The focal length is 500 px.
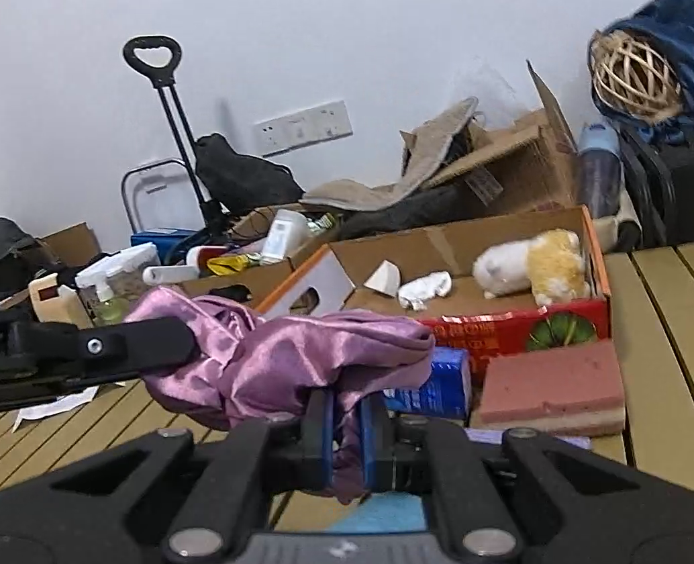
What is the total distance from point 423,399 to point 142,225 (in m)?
1.31

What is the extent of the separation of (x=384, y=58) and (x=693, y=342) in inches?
36.52

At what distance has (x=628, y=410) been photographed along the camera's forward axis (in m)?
0.30

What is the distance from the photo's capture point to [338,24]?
1.05 m

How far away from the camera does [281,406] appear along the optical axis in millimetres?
131

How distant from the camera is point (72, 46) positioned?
4.161 feet

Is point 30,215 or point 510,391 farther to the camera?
point 30,215

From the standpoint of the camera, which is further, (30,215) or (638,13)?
(30,215)

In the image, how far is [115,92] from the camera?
4.238 ft

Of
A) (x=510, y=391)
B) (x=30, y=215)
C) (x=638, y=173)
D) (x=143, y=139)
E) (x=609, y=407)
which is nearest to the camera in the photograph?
(x=609, y=407)

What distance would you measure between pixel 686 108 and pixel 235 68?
1037mm

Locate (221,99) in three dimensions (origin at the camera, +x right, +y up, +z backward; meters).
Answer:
(-0.327, 0.475, -1.216)

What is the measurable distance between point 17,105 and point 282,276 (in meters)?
1.47

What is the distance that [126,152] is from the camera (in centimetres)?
136.4

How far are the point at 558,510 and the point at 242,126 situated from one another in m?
1.28

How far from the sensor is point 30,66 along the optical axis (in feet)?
4.38

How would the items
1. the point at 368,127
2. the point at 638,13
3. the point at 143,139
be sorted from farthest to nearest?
the point at 143,139, the point at 368,127, the point at 638,13

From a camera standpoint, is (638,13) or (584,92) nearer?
(638,13)

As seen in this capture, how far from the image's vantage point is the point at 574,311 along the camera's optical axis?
0.33m

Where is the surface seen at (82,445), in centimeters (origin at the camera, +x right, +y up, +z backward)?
(-28.5, -17.7, -46.5)

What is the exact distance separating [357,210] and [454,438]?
26.37 inches

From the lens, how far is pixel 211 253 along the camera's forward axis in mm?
754

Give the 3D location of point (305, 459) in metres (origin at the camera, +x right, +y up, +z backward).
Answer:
(-0.008, -0.035, -0.095)
